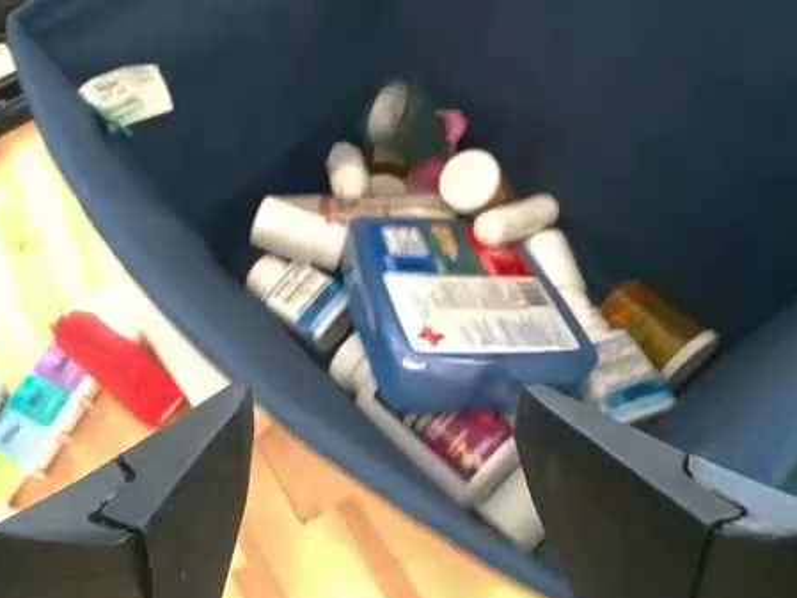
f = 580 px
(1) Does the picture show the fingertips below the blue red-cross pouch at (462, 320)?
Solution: Yes.
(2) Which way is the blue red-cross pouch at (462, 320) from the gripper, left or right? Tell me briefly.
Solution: Right for the blue red-cross pouch at (462, 320).
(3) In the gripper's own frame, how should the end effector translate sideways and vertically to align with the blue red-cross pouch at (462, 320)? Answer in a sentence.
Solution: Go 0.060 metres right and 0.069 metres down.
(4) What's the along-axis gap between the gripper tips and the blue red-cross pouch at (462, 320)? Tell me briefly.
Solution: About 0.234 metres.
